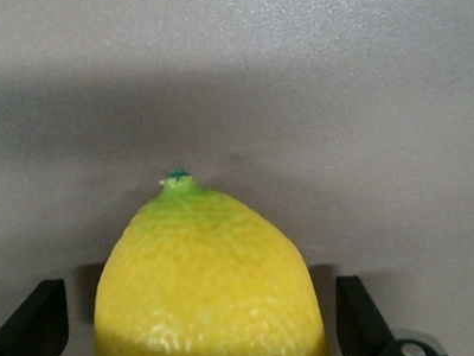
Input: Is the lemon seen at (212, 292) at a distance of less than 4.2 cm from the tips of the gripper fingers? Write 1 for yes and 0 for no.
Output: 0
